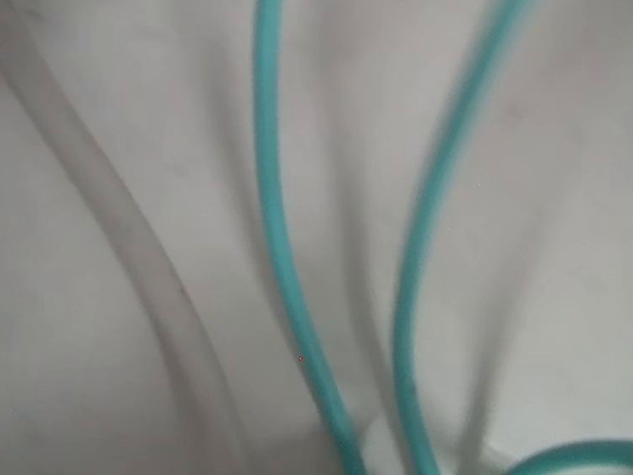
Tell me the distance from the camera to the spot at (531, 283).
Approximately 9.9 cm.
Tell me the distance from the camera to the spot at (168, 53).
Approximately 9.9 cm.
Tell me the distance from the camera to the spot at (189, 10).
Approximately 9.9 cm.
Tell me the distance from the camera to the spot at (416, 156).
Approximately 9.9 cm.
